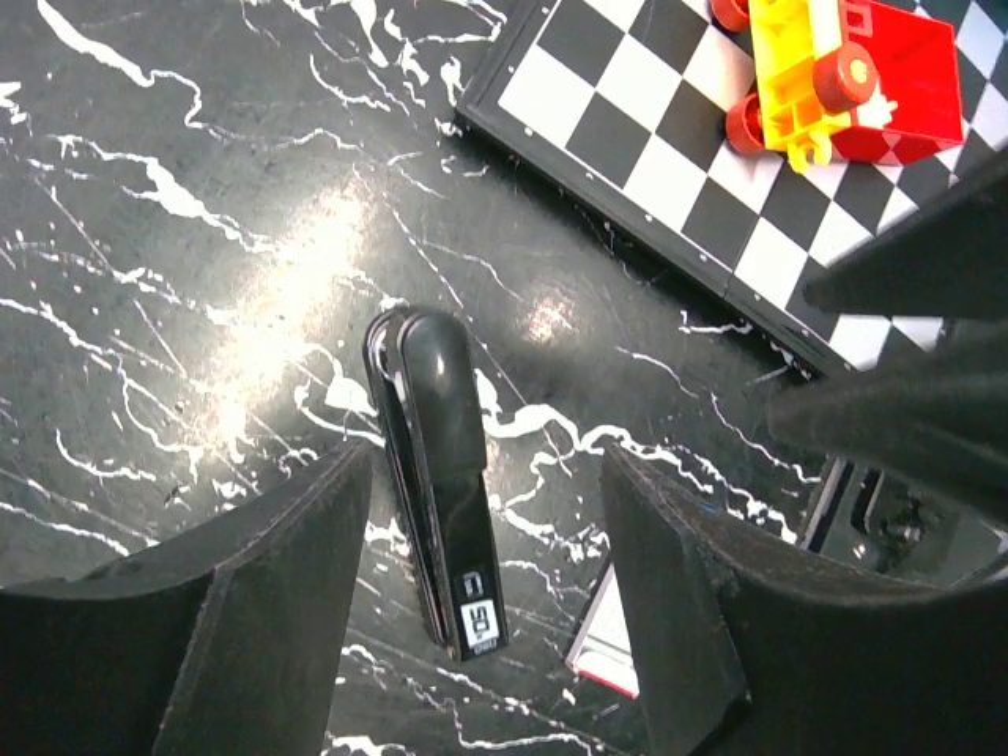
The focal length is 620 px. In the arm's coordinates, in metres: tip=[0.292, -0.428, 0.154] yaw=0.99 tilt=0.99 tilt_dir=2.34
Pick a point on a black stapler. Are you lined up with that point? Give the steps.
Black stapler: at (418, 361)
Spot straight below the gripper: (414, 449)
Offset right in the picture: about -0.001 m
Offset up in the picture: about 0.032 m
Picture right, in the arm's axes = (cos(yaw), sin(yaw)) = (cos(0.99), sin(0.99)) = (0.549, 0.836)
Picture up, in the arm's axes = (-sin(yaw), cos(yaw)) = (-0.836, 0.549)
Move = offset right * picture right + offset up * picture up = -0.001 * (0.549, 0.836) + 0.032 * (-0.836, 0.549) = (-0.027, 0.017) m
New position = tip + move = (0.292, -0.428) + (-0.027, 0.017) = (0.265, -0.411) m
Distance to move = sqrt((-0.027)^2 + 0.017^2) = 0.032 m
Lined up (within 0.02 m)? 0.032 >= 0.02, so no
